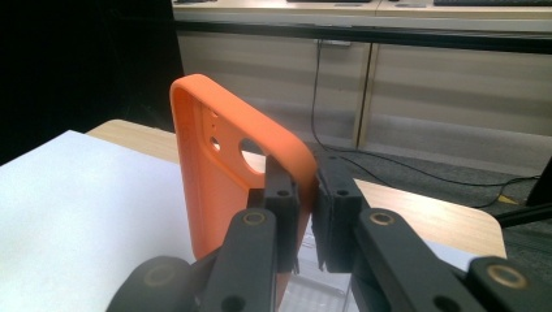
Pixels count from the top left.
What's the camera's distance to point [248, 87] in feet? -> 5.4 feet
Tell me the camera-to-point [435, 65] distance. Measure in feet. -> 4.0 feet
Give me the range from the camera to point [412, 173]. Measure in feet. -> 4.9 feet
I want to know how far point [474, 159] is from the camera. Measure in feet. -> 4.9 feet
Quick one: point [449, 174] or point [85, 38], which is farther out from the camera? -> point [449, 174]
